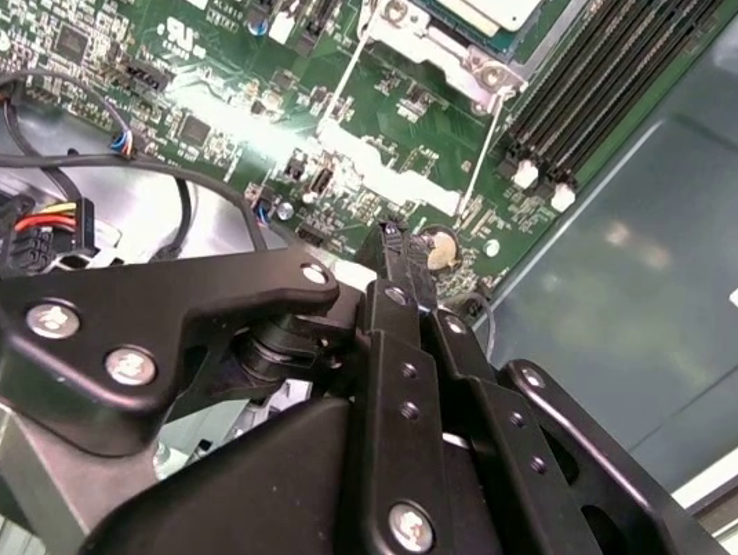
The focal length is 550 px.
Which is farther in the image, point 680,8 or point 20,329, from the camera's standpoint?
point 680,8

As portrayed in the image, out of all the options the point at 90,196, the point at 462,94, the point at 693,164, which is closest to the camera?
the point at 693,164

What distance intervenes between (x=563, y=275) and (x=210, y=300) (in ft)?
0.606

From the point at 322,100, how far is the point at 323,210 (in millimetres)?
51

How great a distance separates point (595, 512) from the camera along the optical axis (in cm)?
10.6

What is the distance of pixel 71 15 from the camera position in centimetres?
21.4

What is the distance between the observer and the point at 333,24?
0.216 meters

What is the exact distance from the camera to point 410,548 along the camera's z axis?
6.2 cm

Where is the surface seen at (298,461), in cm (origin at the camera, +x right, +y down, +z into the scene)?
(-1.0, 2.5, 7.5)

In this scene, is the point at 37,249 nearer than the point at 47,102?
Yes

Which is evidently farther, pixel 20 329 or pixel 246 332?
pixel 246 332

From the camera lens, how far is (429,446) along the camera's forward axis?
0.264 feet

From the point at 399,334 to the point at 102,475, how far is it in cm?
6.1

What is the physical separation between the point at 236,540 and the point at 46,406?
0.094ft

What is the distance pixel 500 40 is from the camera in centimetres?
21.4

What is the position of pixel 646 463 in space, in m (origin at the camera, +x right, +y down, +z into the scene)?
(0.079, 0.053, 0.156)

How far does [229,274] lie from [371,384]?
0.035m

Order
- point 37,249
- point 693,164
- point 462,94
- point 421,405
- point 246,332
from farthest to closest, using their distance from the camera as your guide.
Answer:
point 462,94 → point 693,164 → point 37,249 → point 246,332 → point 421,405

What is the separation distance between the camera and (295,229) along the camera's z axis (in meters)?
0.262

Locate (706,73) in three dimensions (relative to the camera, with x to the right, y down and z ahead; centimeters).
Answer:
(13.2, -7.9, 21.5)

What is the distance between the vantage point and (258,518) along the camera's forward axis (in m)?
0.064

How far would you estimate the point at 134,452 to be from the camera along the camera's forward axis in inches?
2.75

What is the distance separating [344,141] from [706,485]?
14.6cm
